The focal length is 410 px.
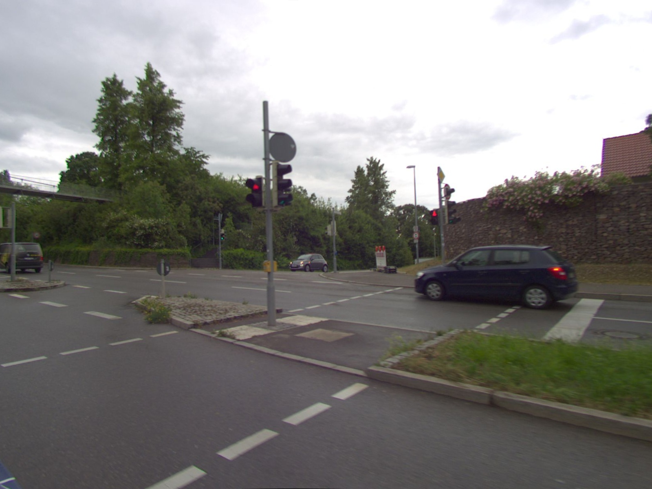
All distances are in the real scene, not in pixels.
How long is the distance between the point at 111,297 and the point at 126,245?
21673 mm

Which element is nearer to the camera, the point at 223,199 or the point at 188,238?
the point at 188,238

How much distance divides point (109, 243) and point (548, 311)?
107 ft

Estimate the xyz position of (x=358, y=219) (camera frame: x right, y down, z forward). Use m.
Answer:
(3.87, -2.94, 49.25)

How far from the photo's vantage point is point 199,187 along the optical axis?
39405 mm

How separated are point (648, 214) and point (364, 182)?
4811 cm

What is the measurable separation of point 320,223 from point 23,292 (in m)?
34.3

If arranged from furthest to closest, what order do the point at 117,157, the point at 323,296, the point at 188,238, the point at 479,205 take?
the point at 117,157 > the point at 188,238 > the point at 479,205 > the point at 323,296

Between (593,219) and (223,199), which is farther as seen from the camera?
(223,199)

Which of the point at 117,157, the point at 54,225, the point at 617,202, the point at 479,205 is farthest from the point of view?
the point at 117,157

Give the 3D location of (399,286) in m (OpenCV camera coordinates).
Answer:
(2.61, 1.46, 14.78)

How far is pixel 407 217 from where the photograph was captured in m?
77.2

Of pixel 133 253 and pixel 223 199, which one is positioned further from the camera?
pixel 223 199

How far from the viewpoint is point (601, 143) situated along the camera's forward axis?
31.5 m

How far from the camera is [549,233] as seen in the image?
1751 cm

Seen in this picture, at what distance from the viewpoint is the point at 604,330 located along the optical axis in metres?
7.41

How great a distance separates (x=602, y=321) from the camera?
8.24 meters

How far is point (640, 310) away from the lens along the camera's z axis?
9287mm

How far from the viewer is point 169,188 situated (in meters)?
39.9

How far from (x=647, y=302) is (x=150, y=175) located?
41.9 metres

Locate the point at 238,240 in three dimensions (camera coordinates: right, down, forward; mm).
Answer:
(-7760, -349, 35678)

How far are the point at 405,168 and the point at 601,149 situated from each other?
13.5m

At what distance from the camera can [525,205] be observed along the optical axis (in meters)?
17.9
